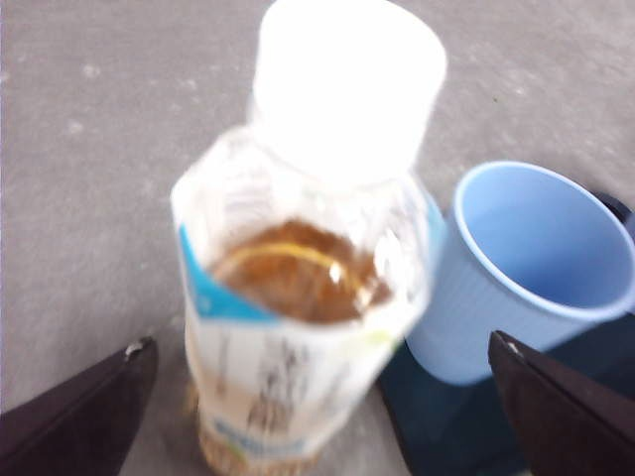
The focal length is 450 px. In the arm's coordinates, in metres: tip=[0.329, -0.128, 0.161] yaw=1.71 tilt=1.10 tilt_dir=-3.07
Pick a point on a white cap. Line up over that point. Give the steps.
White cap: pixel (351, 69)
Going straight down, the gripper lands at: (328, 346)
Error right in the image ≈ -0.006 m (as if seen from straight overhead; perspective puts the point's pixel right of the landing spot)
Error up in the image ≈ 0.017 m
Image right, in the arm's axes = (cos(yaw), sin(yaw)) = (cos(1.71), sin(1.71)) = (-0.139, 0.990)
Image up, in the arm's axes = (-sin(yaw), cos(yaw)) = (-0.990, -0.139)
Move = error right · image right + error up · image up = -0.006 · (-0.139, 0.990) + 0.017 · (-0.990, -0.139) = (-0.016, -0.008) m
New position = tip + move = (0.329, -0.128) + (-0.016, -0.008) = (0.313, -0.136) m
Distance to move = √((-0.016)² + (-0.008)²) = 0.018 m
Lined up to begin with (within 0.02 m)? 0.018 < 0.02, so yes
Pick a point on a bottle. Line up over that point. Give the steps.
Bottle: pixel (301, 213)
Going straight down, the gripper lands at: (328, 346)
Error right in the image ≈ -0.012 m
Error up in the image ≈ 0.005 m
Image right, in the arm's axes = (cos(yaw), sin(yaw)) = (cos(1.71), sin(1.71)) = (-0.139, 0.990)
Image up, in the arm's axes = (-sin(yaw), cos(yaw)) = (-0.990, -0.139)
Move = error right · image right + error up · image up = -0.012 · (-0.139, 0.990) + 0.005 · (-0.990, -0.139) = (-0.003, -0.013) m
New position = tip + move = (0.329, -0.128) + (-0.003, -0.013) = (0.326, -0.141) m
Distance to move = √((-0.003)² + (-0.013)²) = 0.013 m
Lined up to begin with (within 0.02 m)? 0.013 < 0.02, so yes
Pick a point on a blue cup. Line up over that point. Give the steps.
Blue cup: pixel (537, 267)
Going straight down, the gripper lands at: (328, 346)
Error right in the image ≈ 0.122 m
Error up in the image ≈ 0.091 m
Image right, in the arm's axes = (cos(yaw), sin(yaw)) = (cos(1.71), sin(1.71)) = (-0.139, 0.990)
Image up, in the arm's axes = (-sin(yaw), cos(yaw)) = (-0.990, -0.139)
Move = error right · image right + error up · image up = 0.122 · (-0.139, 0.990) + 0.091 · (-0.990, -0.139) = (-0.107, 0.108) m
New position = tip + move = (0.329, -0.128) + (-0.107, 0.108) = (0.222, -0.020) m
Distance to move = √((-0.107)² + 0.108²) = 0.152 m
Lined up to begin with (within 0.02 m)? 0.152 ≥ 0.02, so no
